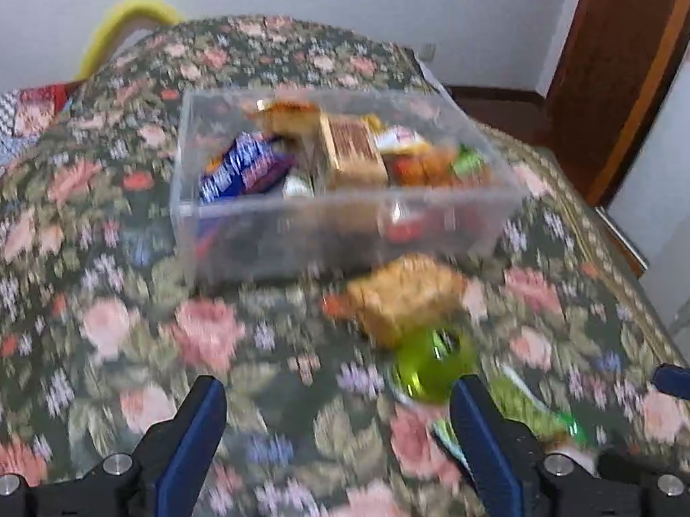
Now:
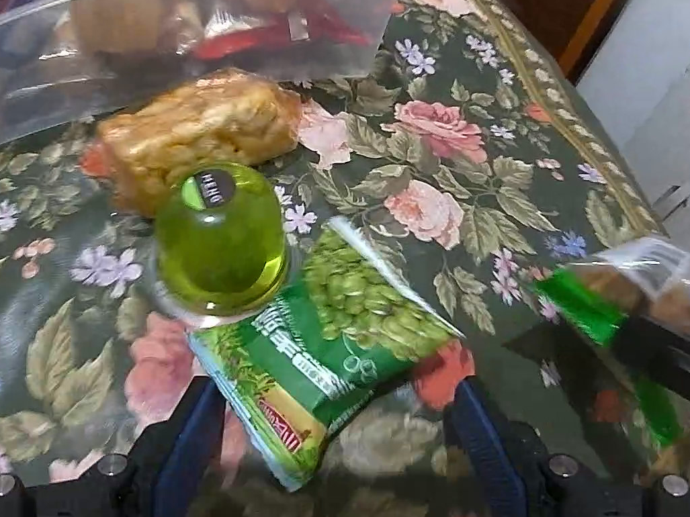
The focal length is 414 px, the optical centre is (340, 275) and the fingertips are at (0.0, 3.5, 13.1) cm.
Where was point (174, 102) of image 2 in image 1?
[394, 277]
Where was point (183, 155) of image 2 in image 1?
[413, 316]
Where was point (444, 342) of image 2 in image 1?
[562, 430]
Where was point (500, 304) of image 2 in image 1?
[574, 400]
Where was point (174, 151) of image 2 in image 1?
[409, 313]
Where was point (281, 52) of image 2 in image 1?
[439, 237]
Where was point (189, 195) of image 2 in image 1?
[439, 347]
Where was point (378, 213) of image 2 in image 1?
[507, 352]
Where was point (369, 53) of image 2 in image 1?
[491, 238]
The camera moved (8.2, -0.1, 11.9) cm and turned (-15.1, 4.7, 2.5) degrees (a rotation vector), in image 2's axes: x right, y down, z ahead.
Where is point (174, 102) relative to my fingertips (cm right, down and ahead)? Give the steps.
In image 1: (394, 277)
Lens distortion: too large to triangulate
Depth by eye: about 14.7 cm
Right of the camera: about -6.7 cm
Down from the camera: about -7.0 cm
From the fingertips = (right, down, depth) - fingertips = (-6.7, -7.0, 14.7) - (0.0, 3.5, 13.1) = (-6.7, -10.5, 1.6) cm
Between the fingers? no
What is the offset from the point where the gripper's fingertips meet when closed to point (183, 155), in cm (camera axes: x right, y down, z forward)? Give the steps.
In image 1: (413, 316)
Lens distortion: too large to triangulate
Depth by eye: about 13.8 cm
Right of the camera: about -5.7 cm
Down from the camera: about -4.4 cm
From the fingertips = (right, down, depth) - fingertips = (-5.7, -4.4, 13.8) - (0.0, 3.5, 13.1) = (-5.7, -7.9, 0.7) cm
Between the fingers? no
